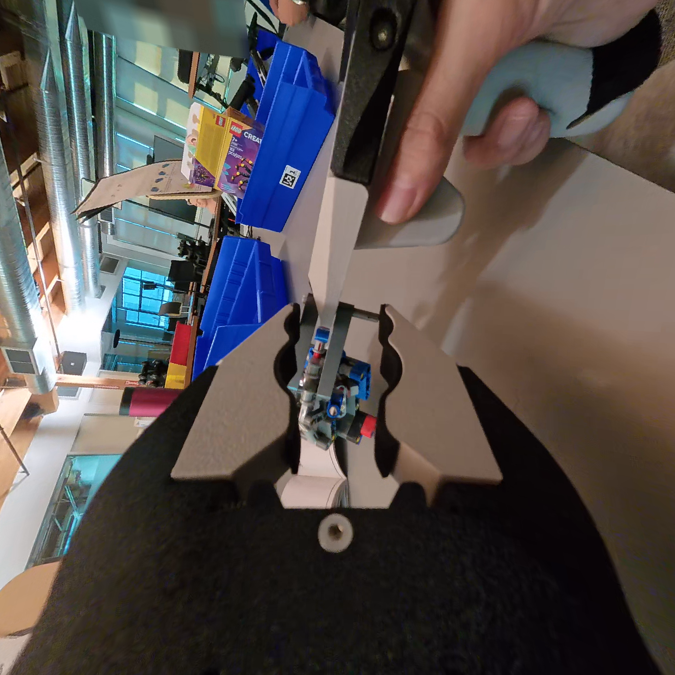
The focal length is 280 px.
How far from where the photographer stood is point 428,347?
4.07 inches

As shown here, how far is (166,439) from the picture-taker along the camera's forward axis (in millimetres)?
71

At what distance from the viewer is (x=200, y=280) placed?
368.8 centimetres

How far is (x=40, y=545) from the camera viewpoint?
466.3 cm

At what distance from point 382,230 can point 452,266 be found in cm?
9.0

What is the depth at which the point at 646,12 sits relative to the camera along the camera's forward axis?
9.3 cm

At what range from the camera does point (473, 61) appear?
0.087 meters

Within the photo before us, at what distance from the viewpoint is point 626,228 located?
4.50 inches

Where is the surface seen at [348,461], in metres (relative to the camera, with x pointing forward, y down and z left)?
(0.249, 0.108, -0.010)

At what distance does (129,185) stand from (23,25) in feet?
16.599

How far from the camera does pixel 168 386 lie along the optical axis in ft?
6.139

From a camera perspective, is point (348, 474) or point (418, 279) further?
point (348, 474)

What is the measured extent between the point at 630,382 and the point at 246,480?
0.138 meters

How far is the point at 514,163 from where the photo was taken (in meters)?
0.130

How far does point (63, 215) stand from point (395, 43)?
713.0 centimetres

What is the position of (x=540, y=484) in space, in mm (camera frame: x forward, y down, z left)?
(61, 32, -44)

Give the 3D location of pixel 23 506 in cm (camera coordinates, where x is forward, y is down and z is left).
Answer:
(475.5, 281.4, 523.6)

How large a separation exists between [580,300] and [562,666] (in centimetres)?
13.0

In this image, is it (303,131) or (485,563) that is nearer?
(485,563)

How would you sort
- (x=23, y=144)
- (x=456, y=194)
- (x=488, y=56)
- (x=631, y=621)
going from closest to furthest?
(x=631, y=621)
(x=488, y=56)
(x=456, y=194)
(x=23, y=144)

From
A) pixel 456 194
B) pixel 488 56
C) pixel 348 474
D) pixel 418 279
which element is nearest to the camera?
pixel 488 56

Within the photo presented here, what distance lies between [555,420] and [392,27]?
0.154 metres

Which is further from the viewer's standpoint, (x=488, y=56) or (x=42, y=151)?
(x=42, y=151)
